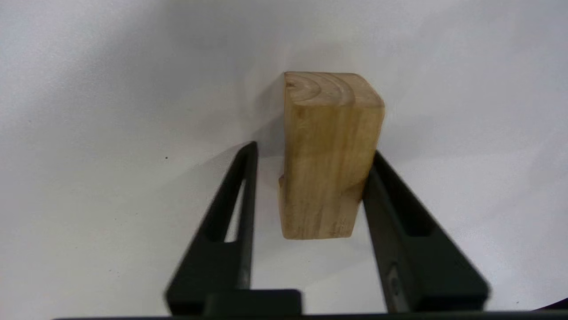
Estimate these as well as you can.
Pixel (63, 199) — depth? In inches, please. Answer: About 5.3 in.
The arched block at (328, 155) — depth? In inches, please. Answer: About 3.5 in.
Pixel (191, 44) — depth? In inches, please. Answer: About 3.9 in.
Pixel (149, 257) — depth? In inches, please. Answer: About 6.5 in.
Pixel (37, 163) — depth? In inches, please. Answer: About 4.8 in.
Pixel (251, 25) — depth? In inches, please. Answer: About 3.9 in.
